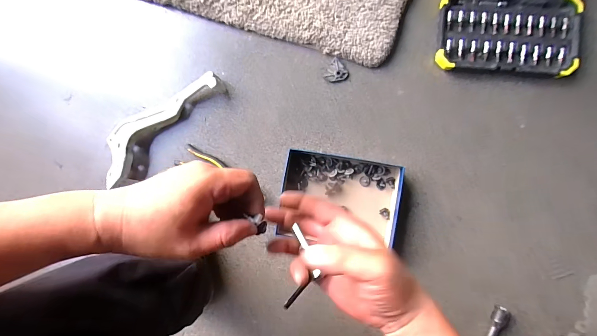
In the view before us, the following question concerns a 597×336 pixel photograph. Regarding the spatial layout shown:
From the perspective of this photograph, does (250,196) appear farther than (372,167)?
No

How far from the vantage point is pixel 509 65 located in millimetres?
554

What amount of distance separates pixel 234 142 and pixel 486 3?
1.925 ft

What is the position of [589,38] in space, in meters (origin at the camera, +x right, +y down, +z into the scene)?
(0.602, -0.267, 0.569)

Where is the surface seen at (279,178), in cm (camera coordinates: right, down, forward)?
(-3.9, 2.1, 57.0)

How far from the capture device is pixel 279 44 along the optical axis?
580mm

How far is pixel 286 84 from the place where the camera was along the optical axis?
0.576 metres

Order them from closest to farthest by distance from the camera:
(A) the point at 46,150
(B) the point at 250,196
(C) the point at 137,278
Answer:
(B) the point at 250,196, (C) the point at 137,278, (A) the point at 46,150

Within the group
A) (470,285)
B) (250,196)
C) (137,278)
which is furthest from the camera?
(470,285)

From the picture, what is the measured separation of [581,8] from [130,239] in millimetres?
851

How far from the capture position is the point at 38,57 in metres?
0.614

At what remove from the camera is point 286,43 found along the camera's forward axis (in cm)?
58.0

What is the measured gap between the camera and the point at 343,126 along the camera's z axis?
0.568 metres

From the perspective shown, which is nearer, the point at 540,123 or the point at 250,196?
the point at 250,196

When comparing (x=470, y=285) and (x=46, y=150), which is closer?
(x=470, y=285)

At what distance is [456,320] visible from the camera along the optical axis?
0.527 metres

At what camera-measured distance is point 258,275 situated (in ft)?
1.866

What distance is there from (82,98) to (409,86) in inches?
27.81

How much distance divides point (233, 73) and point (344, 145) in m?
0.279

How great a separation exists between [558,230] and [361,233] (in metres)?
0.542

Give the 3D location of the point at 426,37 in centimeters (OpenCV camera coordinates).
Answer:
(26.5, -27.2, 57.1)

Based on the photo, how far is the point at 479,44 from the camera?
0.554 metres

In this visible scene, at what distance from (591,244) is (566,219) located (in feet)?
0.217
